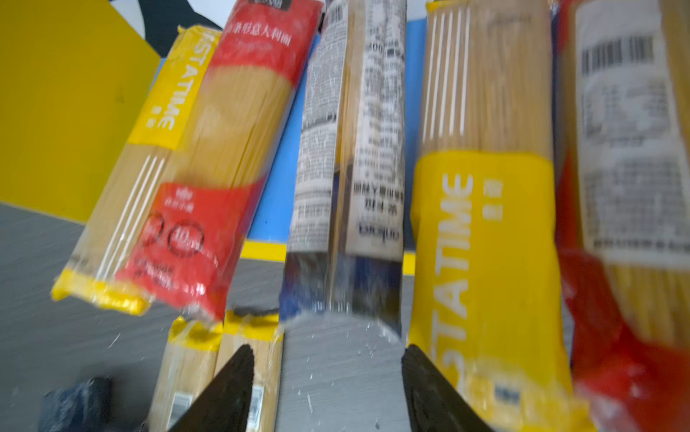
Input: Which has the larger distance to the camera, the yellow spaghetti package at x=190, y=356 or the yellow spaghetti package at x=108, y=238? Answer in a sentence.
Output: The yellow spaghetti package at x=190, y=356 is the farther one.
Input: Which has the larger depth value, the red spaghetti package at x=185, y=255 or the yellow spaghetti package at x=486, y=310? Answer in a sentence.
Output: The red spaghetti package lies farther out.
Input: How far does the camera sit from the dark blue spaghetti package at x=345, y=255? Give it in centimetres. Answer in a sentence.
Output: I'd say 14.3 centimeters.
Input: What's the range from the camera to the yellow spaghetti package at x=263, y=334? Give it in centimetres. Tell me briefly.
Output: Depth: 29.0 centimeters.
